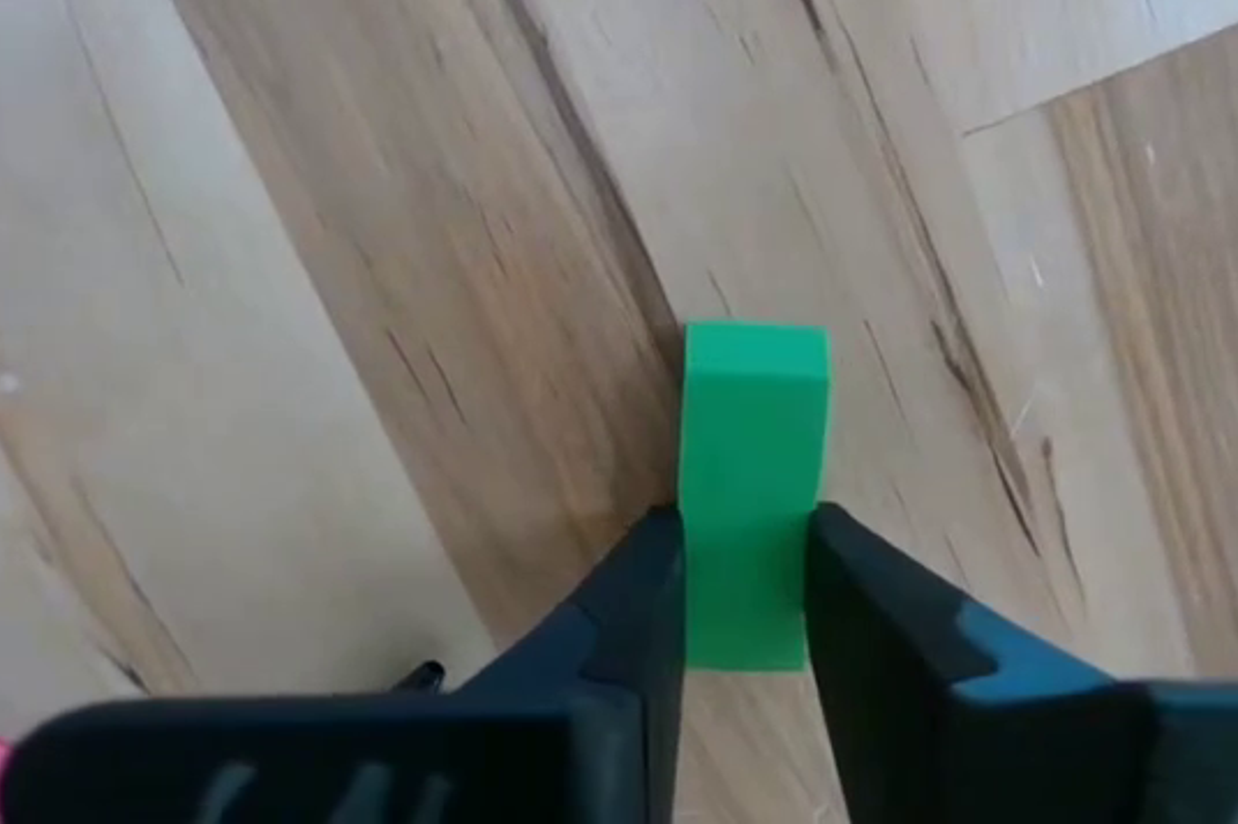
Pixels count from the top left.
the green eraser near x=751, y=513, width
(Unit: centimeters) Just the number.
1.7
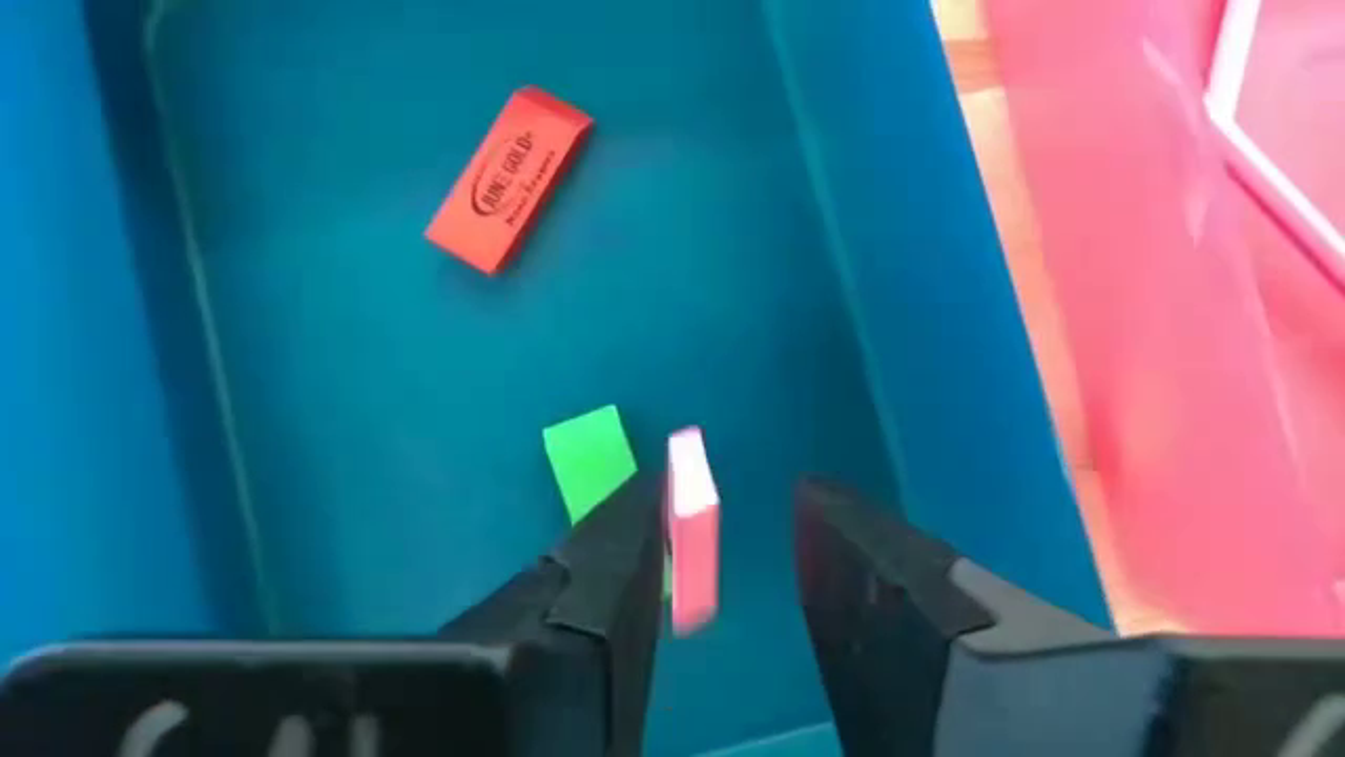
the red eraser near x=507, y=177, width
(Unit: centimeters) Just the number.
2.2
